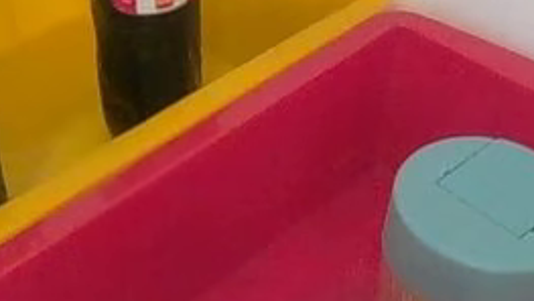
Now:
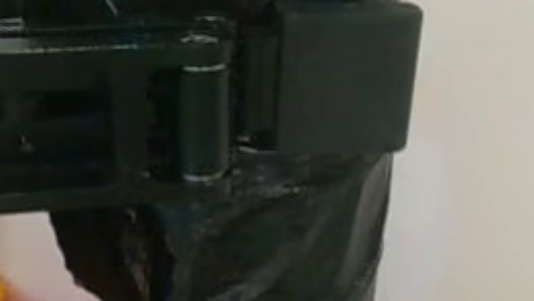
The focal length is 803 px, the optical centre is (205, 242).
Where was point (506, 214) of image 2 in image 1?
out of view
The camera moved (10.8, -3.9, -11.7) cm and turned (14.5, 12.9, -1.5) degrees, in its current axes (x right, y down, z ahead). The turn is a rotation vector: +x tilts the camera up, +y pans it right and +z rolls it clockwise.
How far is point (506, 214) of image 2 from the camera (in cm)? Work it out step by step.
Match in image 1: out of view, so can't triangulate
Depth: about 26.2 cm
